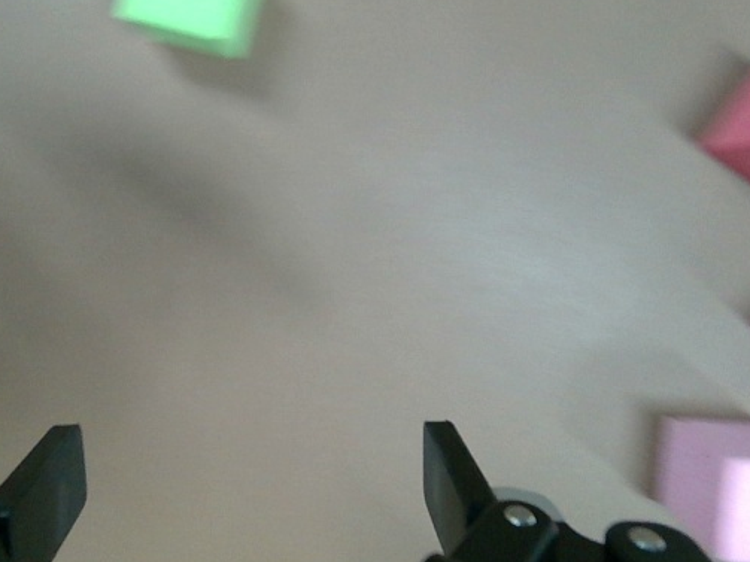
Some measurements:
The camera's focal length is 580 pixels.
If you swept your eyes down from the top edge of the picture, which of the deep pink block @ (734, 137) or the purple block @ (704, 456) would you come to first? The deep pink block
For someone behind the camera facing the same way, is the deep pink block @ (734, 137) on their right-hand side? Yes
